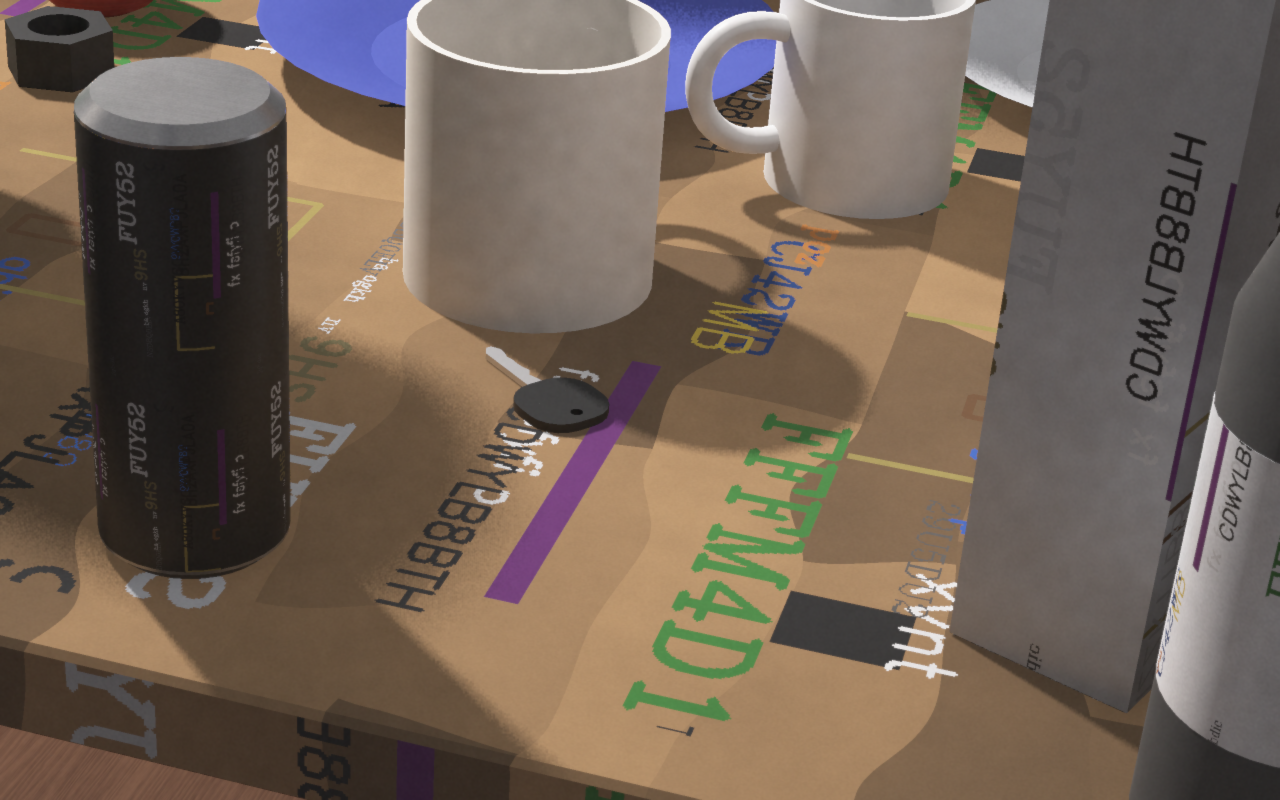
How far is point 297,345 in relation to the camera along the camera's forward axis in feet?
2.482

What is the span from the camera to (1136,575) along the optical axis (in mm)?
592

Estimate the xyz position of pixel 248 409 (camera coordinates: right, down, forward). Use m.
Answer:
(-0.103, 0.002, 0.614)

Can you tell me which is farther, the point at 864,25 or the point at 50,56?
the point at 50,56

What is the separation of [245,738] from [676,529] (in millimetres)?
144

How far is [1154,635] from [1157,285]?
0.101 metres

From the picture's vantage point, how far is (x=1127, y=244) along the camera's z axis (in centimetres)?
55.9

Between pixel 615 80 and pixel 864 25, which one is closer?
pixel 615 80

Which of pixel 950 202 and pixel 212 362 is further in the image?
pixel 950 202

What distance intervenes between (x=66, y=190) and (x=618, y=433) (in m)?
0.253

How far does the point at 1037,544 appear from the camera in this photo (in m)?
0.608

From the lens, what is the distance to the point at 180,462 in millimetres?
614

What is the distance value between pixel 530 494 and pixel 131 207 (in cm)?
16.2

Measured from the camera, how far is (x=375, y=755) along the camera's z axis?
0.589 meters

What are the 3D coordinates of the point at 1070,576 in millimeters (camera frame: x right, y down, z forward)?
(112, 46, 605)

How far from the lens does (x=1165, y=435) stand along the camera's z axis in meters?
0.572

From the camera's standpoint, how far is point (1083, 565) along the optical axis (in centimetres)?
60.1
